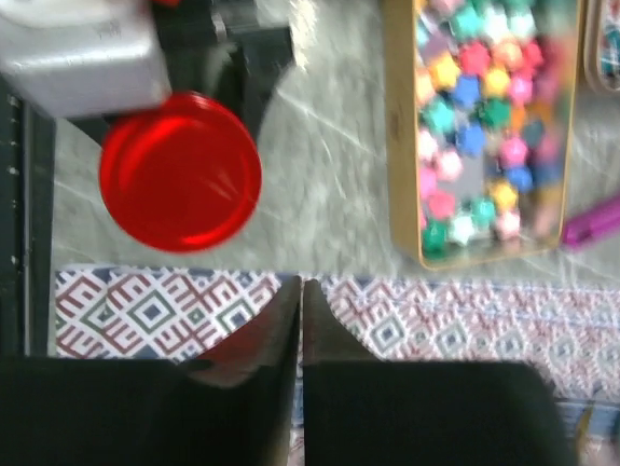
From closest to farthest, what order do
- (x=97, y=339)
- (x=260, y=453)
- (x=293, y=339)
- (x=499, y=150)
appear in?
(x=260, y=453), (x=293, y=339), (x=97, y=339), (x=499, y=150)

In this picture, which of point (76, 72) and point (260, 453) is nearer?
point (260, 453)

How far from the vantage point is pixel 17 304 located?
0.936ft

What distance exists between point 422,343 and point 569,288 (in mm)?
151

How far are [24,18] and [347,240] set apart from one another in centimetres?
24.5

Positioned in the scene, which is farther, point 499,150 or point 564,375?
point 564,375

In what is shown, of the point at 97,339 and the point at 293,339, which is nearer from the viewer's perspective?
the point at 293,339

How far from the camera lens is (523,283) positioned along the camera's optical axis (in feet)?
1.21

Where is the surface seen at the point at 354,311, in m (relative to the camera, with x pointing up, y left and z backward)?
(-0.063, -0.035, -0.339)

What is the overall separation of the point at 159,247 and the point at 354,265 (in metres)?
0.18

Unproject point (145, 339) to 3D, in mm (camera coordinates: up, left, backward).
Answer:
(-77, 119, -307)

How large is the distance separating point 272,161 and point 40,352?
0.22 meters

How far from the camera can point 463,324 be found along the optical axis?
1.199 ft

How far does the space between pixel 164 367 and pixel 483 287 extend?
36.6cm

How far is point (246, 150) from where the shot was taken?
0.575 feet

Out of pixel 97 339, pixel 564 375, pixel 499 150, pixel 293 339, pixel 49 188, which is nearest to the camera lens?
pixel 293 339

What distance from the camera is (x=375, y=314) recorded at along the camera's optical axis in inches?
13.55

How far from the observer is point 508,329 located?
378 mm

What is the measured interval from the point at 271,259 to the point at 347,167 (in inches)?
3.45

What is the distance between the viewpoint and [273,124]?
292mm

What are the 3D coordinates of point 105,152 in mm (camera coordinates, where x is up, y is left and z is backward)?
(30, 77, -160)

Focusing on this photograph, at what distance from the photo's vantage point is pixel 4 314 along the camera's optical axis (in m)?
0.28

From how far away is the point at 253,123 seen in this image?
0.777ft
